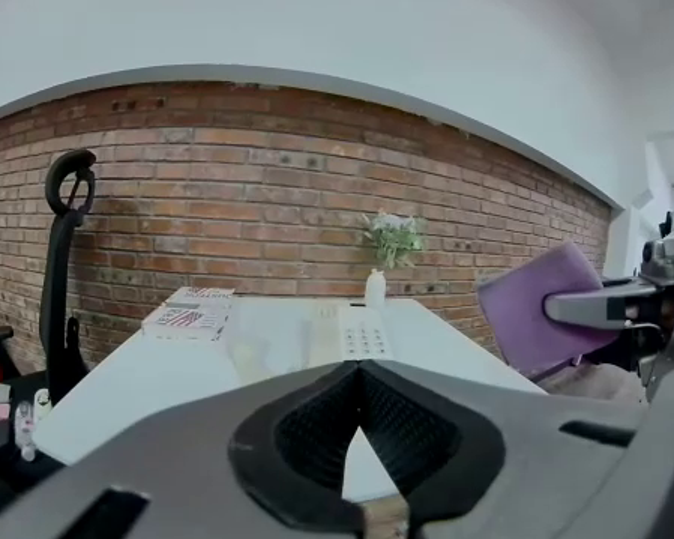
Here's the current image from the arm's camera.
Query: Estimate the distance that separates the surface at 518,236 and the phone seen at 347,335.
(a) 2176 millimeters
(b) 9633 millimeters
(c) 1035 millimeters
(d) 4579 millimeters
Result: (c)
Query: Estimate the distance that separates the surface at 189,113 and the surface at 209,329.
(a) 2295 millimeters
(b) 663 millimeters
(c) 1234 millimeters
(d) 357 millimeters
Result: (b)
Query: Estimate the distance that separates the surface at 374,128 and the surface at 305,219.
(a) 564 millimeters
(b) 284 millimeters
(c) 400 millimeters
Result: (c)
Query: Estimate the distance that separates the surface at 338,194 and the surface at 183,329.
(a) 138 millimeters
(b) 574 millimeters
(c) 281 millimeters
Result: (b)
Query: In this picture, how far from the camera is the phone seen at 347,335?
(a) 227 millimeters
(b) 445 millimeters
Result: (b)
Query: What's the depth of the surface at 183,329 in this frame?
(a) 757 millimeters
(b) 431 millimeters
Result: (b)
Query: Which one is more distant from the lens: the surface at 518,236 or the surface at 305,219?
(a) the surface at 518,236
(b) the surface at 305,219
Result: (a)
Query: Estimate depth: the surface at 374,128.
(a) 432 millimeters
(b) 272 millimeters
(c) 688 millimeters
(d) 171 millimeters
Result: (c)
